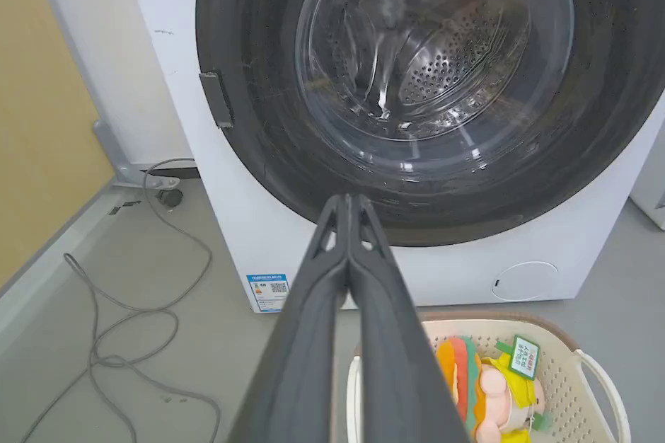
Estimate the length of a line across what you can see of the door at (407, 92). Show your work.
True size ≈ 47.9 cm
Edges: (205, 92), (661, 92)
Size in the image = 661 - 205 = 456 px
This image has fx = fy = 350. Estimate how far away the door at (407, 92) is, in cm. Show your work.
Depth = focal length * true size / size in the image = 350 * 47.9 / 456 = 36.8 cm
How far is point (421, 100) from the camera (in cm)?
45.8
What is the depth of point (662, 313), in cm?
61.5
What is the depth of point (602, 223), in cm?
51.3
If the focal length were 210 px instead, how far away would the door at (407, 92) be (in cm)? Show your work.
Depth = focal length * true size / size in the image = 210 * 47.9 / 456 = 22.1 cm
